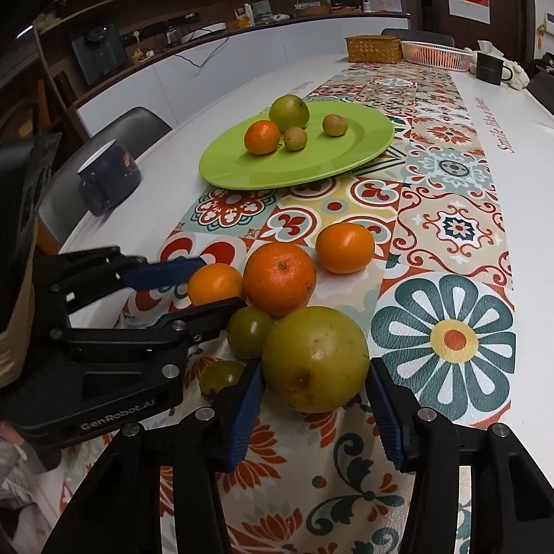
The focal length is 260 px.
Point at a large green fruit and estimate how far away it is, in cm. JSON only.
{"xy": [315, 356], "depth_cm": 9.7}
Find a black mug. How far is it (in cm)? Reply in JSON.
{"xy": [111, 174], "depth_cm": 25.4}
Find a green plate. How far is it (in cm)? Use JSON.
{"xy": [227, 166], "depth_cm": 25.0}
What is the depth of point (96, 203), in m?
0.252
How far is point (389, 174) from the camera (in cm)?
21.6
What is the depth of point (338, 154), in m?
0.234
